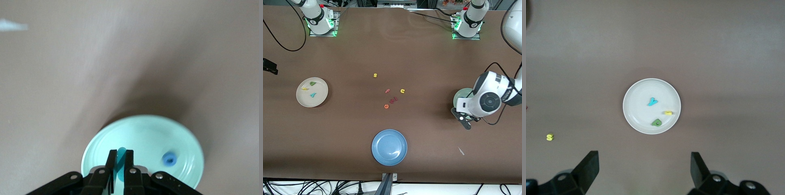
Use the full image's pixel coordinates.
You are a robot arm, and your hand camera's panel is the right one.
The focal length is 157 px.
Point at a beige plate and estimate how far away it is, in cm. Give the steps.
Location: (637, 97)
Edge pixels: (623, 106), (681, 106)
Size in pixels = 681 - 623 = 58 px
Real size: about 20.0 cm
Distance = focal length * real size / size in pixels = 157 * 20.0 / 58 = 54.1 cm
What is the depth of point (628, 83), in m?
0.54
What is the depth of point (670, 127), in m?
0.55
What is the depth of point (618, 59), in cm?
52.4
